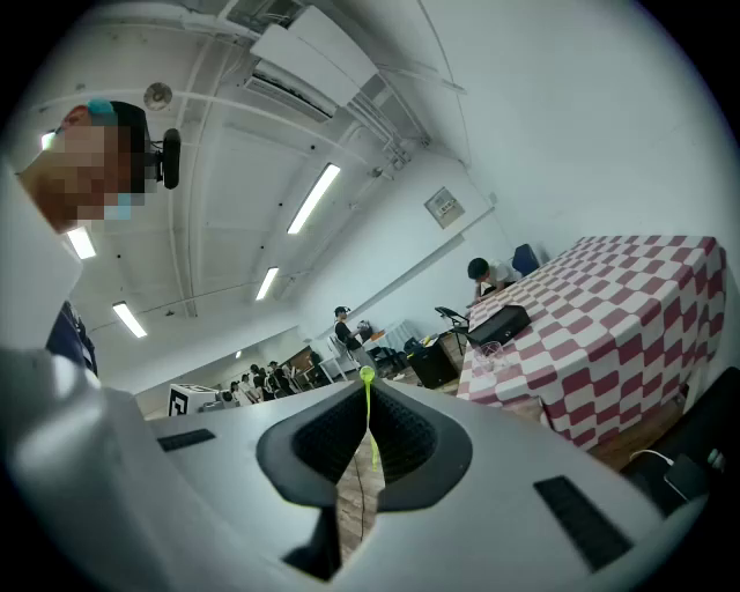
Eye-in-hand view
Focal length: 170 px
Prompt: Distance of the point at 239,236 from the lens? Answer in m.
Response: 2.54

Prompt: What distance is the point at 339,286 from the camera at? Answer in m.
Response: 4.16

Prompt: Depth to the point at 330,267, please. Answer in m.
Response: 4.16

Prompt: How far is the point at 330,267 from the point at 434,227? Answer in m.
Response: 2.54

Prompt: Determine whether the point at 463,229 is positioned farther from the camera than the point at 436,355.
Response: Yes.

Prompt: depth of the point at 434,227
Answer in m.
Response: 2.73

